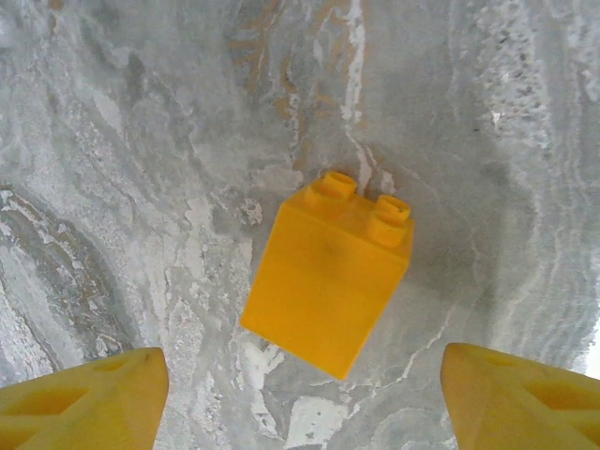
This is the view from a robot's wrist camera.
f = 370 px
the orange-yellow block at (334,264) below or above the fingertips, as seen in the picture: above
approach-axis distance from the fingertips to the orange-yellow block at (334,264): 0.6 cm
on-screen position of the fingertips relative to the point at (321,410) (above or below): above
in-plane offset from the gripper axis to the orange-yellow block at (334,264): right 0.7 cm; up 2.6 cm
